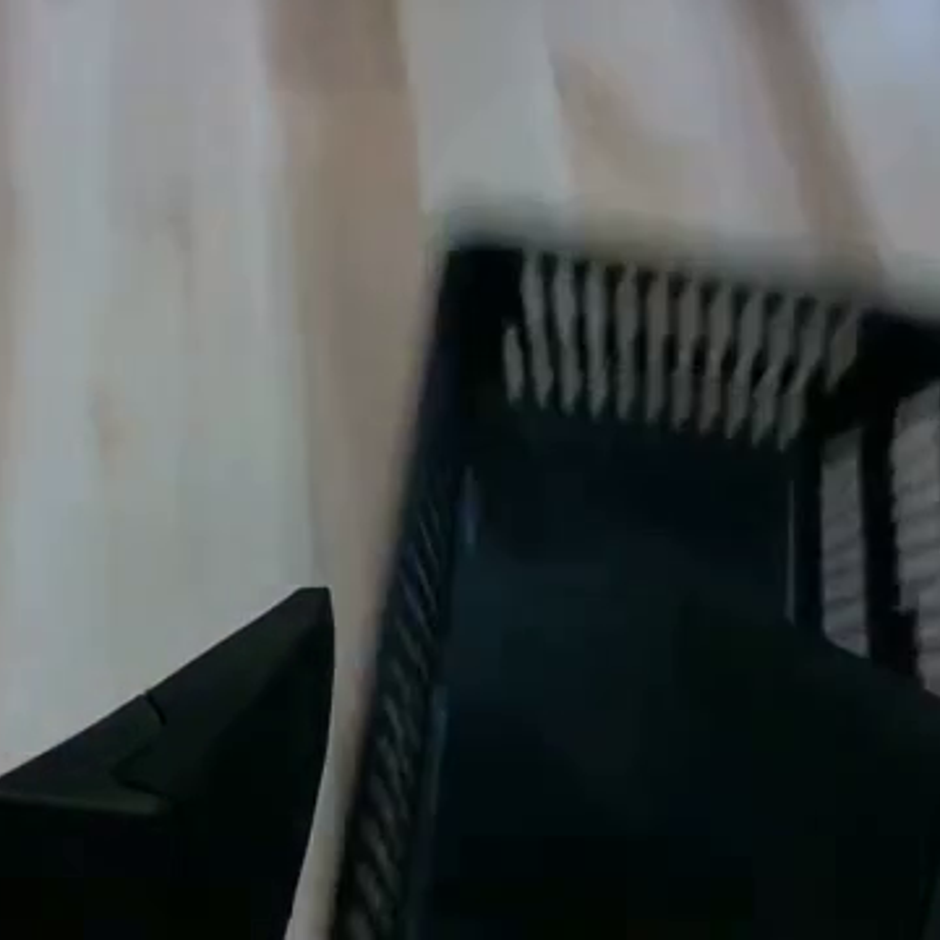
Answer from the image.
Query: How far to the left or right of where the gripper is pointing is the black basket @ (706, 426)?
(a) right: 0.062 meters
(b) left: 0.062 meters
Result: (a)
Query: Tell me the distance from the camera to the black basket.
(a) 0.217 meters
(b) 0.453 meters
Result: (a)
